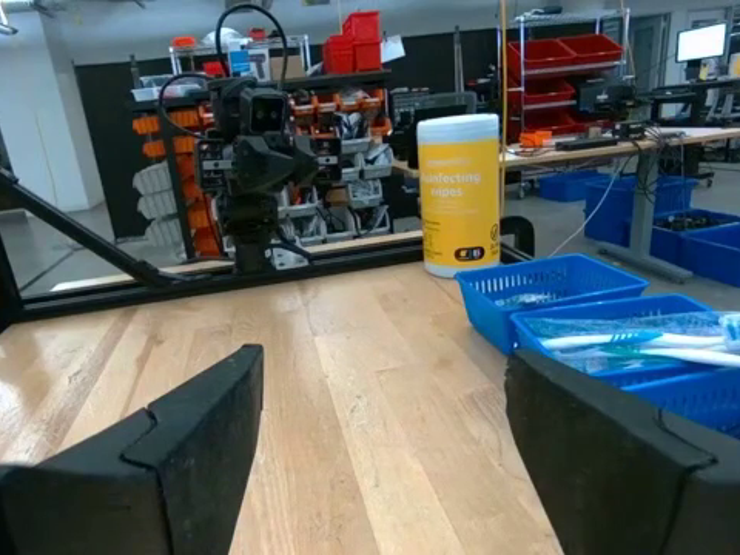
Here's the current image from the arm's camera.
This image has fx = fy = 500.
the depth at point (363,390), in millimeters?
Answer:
457 mm
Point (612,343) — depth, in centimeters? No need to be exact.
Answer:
38 cm
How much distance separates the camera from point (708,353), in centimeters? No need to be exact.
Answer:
34 cm
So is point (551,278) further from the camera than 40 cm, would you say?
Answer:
yes
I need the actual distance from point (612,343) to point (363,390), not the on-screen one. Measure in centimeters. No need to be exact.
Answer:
21 cm
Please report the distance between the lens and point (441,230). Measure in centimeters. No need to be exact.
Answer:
69 cm
